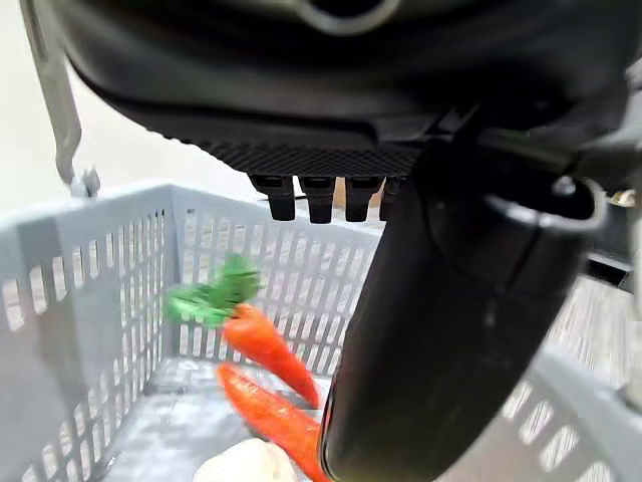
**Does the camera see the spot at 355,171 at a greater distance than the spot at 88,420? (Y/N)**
N.

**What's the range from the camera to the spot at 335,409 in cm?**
About 8.8 centimeters from the camera.

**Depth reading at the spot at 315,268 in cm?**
Maybe 31.2 centimeters.

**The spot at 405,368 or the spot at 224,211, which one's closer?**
The spot at 405,368 is in front.

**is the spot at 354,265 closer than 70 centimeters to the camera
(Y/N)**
Y.

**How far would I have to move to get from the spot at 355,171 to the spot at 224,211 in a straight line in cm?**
Around 23.3 centimeters.

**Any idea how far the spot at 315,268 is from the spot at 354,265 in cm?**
Somewhere around 4.1 centimeters.

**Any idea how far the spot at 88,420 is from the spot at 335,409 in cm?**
~21.4 centimeters

